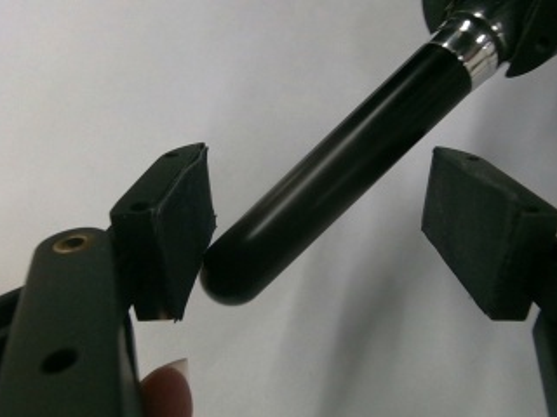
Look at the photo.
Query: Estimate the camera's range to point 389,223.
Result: 5.3 in
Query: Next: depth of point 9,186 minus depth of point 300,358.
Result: 3.8 in
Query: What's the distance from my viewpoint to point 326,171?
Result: 3.4 in
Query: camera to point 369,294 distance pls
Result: 5.0 in
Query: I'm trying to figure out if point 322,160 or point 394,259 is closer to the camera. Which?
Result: point 322,160
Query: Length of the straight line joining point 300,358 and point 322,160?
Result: 3.0 in
